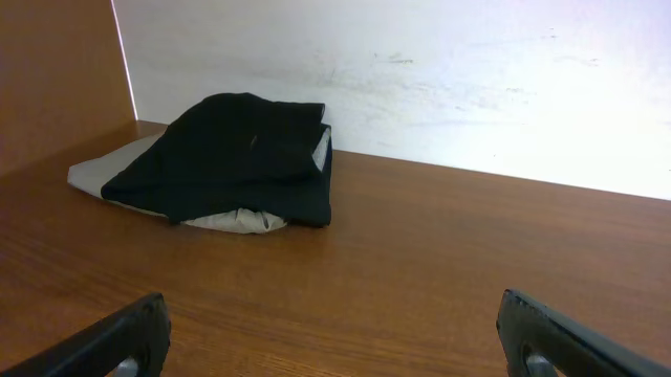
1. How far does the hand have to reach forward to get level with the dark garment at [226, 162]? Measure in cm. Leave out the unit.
35
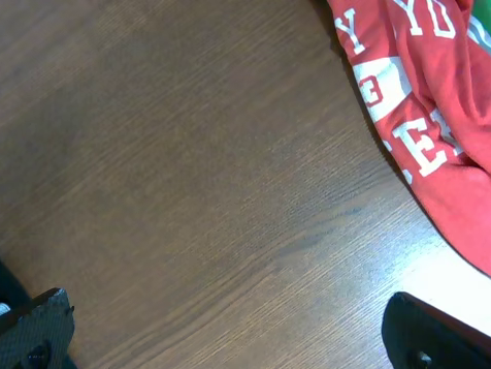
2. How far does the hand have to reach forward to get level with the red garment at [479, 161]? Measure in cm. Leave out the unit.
20
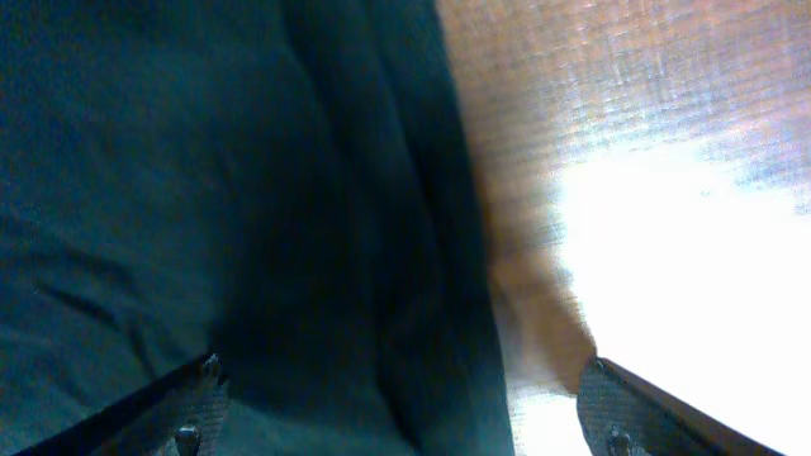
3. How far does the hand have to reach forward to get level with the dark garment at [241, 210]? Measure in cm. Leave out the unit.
1
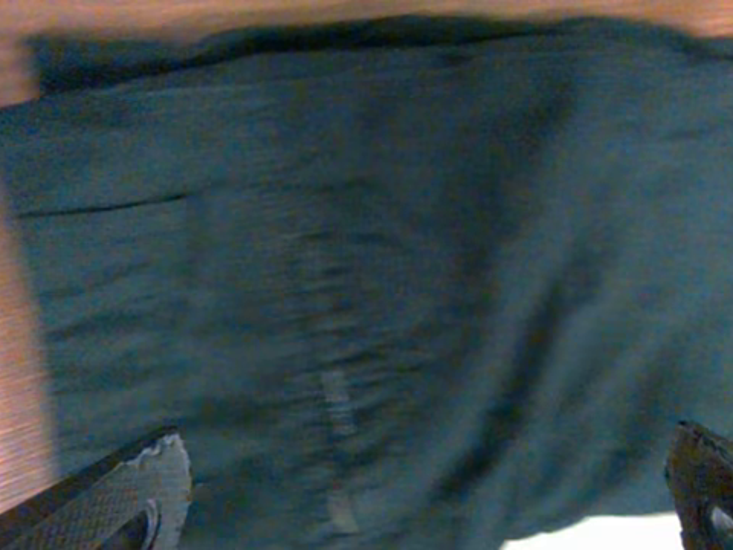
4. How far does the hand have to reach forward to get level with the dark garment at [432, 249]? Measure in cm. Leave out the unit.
17
